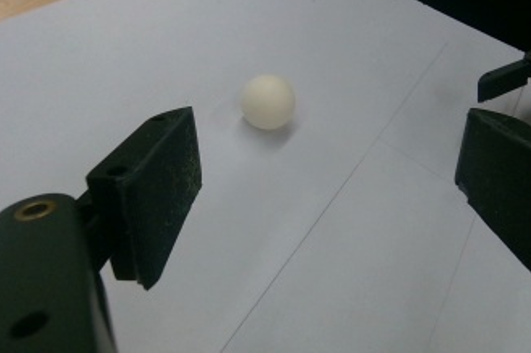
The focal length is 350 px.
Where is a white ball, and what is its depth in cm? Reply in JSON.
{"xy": [267, 92], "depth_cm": 23.9}
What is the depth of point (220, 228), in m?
0.21
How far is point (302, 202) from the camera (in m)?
0.23
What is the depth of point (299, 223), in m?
0.23
